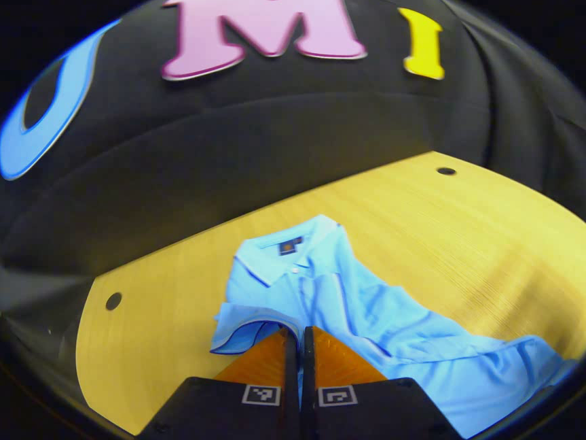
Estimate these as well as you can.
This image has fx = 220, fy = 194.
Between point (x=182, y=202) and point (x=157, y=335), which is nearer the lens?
point (x=157, y=335)
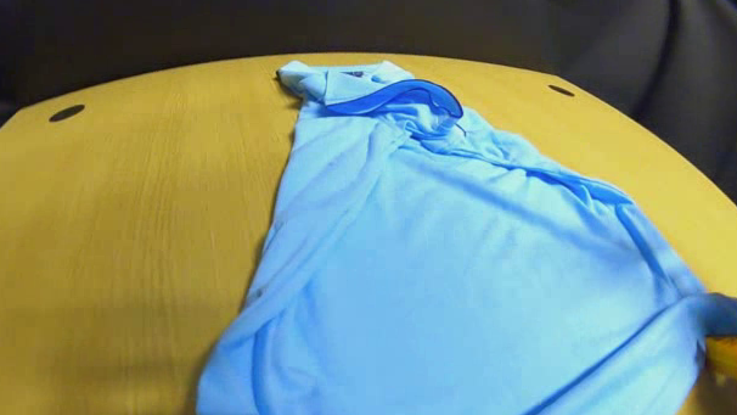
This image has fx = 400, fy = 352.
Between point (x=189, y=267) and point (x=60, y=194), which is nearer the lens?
point (x=189, y=267)
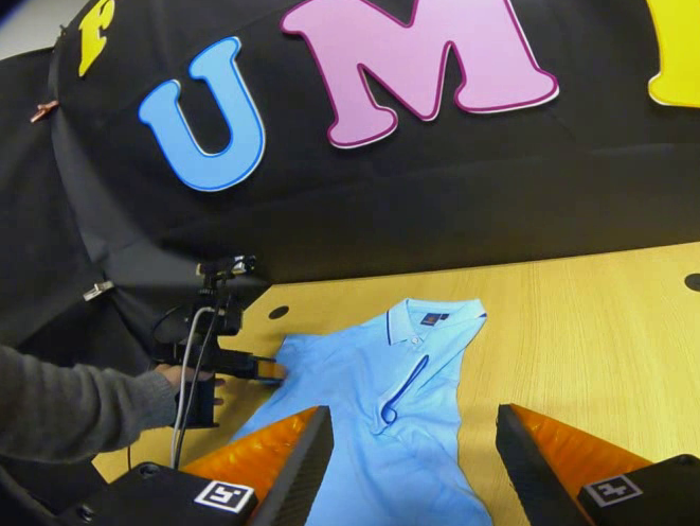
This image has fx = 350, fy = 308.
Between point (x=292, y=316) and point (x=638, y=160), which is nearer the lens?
point (x=638, y=160)
